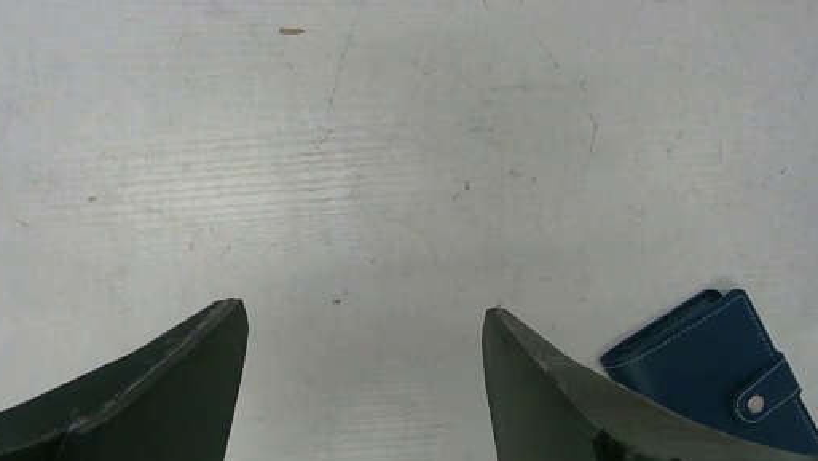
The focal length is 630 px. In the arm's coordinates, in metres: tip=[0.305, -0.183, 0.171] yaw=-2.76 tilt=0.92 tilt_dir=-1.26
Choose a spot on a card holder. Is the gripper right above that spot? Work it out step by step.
Card holder: at (707, 361)
Where the gripper would land: (343, 291)
Gap right in the picture ≈ 0.177 m
Gap up in the picture ≈ -0.032 m
Picture right, in the arm's axes = (cos(yaw), sin(yaw)) = (cos(-2.76), sin(-2.76)) = (-0.928, -0.372)
Picture up, in the arm's axes = (-sin(yaw), cos(yaw)) = (0.372, -0.928)
Move = gap right × picture right + gap up × picture up = 0.177 × (-0.928, -0.372) + (-0.032) × (0.372, -0.928) = (-0.176, -0.036) m
Goal = tip + move = (0.305, -0.183) + (-0.176, -0.036) = (0.129, -0.219) m
Distance to move = √((-0.176)² + (-0.036)²) = 0.180 m
Lined up (within 0.02 m)? 0.180 ≥ 0.02, so no
